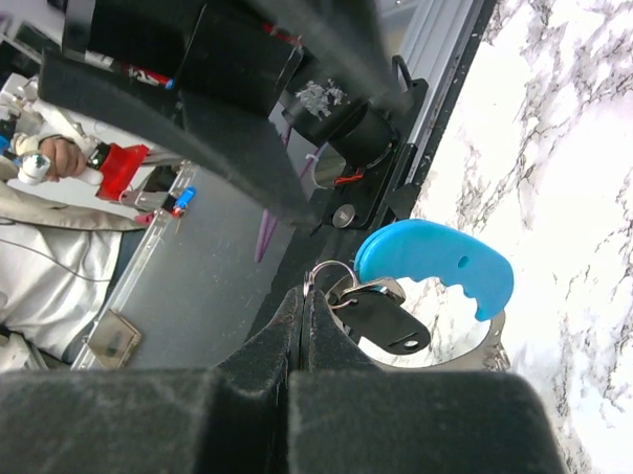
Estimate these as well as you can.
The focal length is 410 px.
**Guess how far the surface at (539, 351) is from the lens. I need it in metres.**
about 0.273 metres

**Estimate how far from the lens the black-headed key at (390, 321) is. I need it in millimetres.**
about 158 millimetres

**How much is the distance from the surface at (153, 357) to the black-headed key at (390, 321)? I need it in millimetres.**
about 532 millimetres

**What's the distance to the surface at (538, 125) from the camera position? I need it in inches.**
about 14.1 inches

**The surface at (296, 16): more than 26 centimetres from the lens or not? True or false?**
false

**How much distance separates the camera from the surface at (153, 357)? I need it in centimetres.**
about 59.6 centimetres

